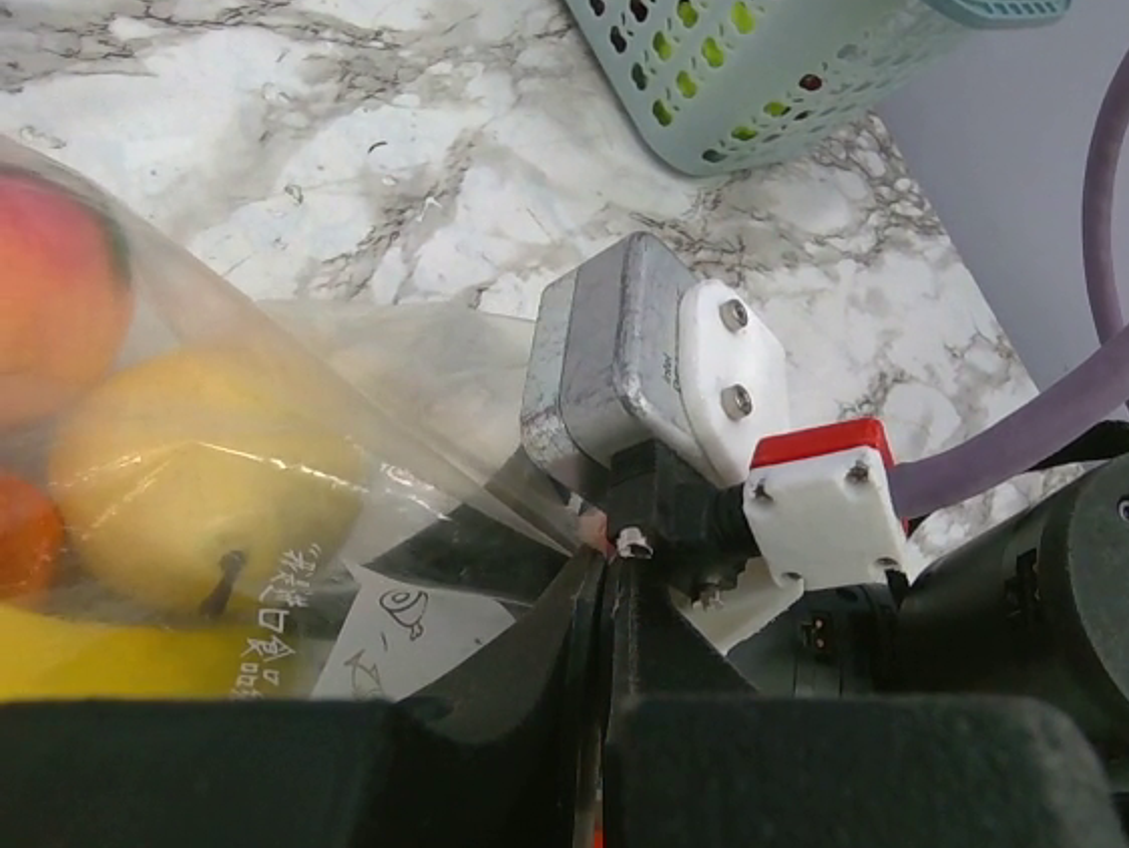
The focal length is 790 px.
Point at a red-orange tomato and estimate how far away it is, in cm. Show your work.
Position in the image: (29, 517)
Opposite edges: (32, 485), (32, 595)
Size in the image = 595 - 485 = 110 px
Actual size ≈ 3.2 cm
Depth = focal length · actual size / size in the image = 790 · 3.2 / 110 = 23.0 cm
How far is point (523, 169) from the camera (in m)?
0.379
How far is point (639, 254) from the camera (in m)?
0.129
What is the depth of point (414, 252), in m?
0.330
